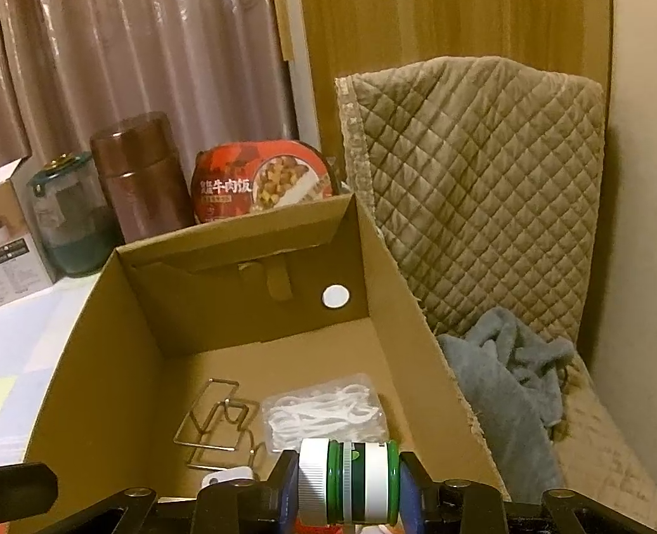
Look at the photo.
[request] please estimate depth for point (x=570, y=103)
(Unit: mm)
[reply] 619 millimetres
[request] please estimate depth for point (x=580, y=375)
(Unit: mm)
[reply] 746 millimetres
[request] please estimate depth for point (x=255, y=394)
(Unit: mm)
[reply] 385 millimetres
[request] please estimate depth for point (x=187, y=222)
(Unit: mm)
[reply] 619 millimetres
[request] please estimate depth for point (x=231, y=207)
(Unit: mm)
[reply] 616 millimetres
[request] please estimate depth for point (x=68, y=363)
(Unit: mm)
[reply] 261 millimetres
